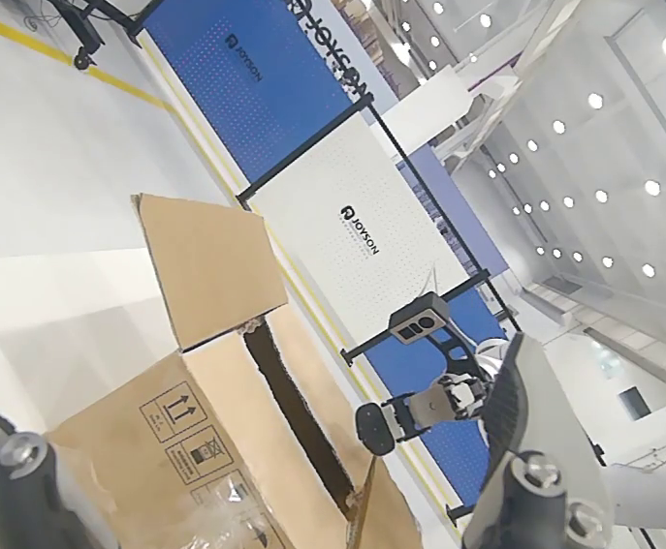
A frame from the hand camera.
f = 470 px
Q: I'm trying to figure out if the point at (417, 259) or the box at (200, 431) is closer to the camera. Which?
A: the box at (200, 431)
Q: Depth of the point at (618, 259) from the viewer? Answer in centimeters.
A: 724.4 cm
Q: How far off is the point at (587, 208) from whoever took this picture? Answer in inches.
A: 282.5 in
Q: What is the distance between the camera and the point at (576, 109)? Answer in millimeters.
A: 6480 mm
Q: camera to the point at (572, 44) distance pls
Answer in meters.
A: 5.946 m
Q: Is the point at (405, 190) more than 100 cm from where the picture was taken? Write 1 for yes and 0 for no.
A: 1
